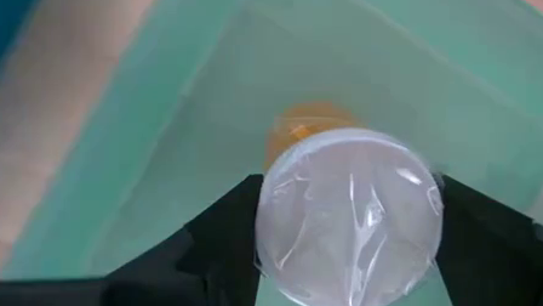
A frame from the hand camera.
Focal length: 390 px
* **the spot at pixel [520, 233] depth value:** 6.7 cm.
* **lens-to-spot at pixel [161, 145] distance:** 17.1 cm.
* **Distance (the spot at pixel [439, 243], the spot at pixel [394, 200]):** 1.5 cm.
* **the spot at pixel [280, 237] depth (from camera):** 9.1 cm.
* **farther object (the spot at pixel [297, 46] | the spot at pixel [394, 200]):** The spot at pixel [297, 46].
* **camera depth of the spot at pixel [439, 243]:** 9.0 cm.
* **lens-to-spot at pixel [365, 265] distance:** 9.0 cm.
